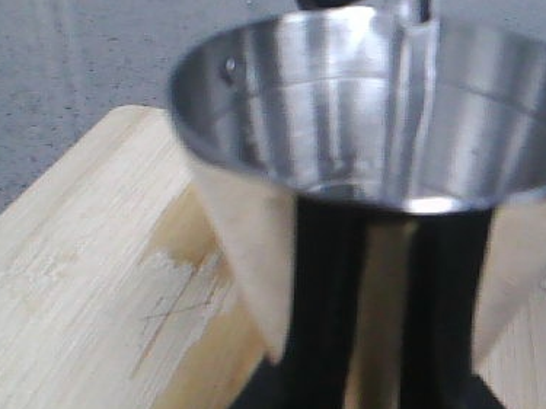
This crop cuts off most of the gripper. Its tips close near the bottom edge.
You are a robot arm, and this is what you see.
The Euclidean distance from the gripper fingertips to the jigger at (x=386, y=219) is 71 millimeters.
